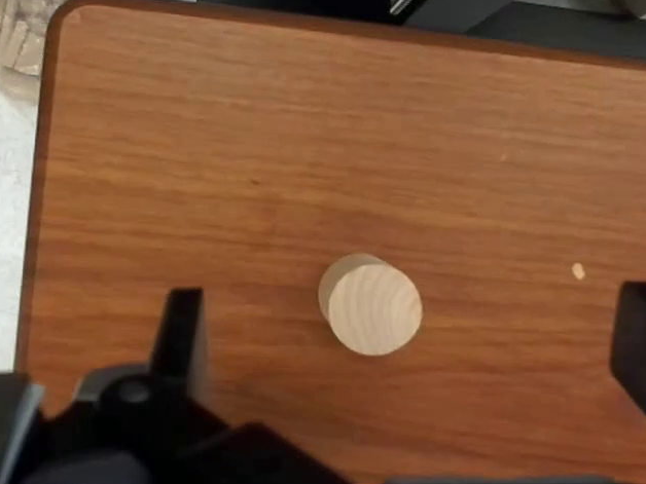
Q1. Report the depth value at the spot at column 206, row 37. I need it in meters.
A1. approximately 0.261 m

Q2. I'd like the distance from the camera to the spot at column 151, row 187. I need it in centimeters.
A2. approximately 26.3 cm

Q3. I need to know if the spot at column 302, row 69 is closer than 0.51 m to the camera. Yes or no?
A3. yes

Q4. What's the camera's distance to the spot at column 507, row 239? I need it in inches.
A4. approximately 10.9 in

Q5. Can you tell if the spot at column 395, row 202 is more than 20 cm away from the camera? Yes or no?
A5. yes

